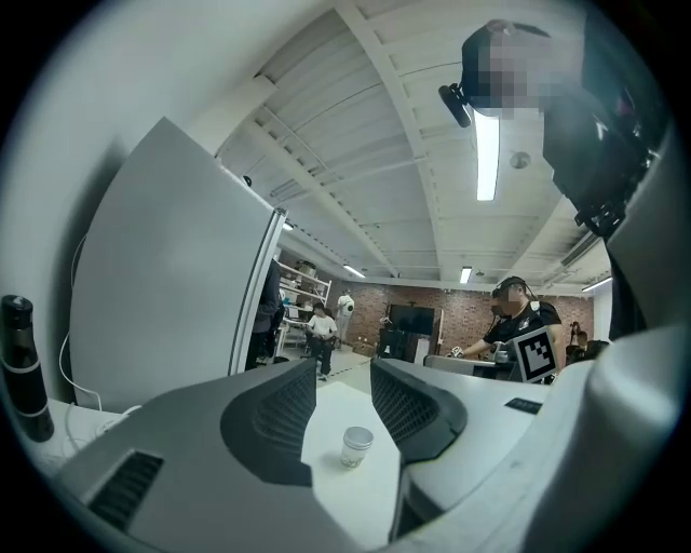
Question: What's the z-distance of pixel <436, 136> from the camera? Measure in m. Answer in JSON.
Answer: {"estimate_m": 1.227}

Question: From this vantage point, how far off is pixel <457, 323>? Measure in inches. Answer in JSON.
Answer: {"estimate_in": 163.8}

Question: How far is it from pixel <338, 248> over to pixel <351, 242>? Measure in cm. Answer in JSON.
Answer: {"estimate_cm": 71.2}

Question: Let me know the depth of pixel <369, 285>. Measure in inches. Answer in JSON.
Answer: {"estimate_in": 225.2}

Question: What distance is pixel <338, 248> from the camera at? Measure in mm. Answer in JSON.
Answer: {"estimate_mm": 4837}

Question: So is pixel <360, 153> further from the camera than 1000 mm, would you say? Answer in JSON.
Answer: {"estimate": true}

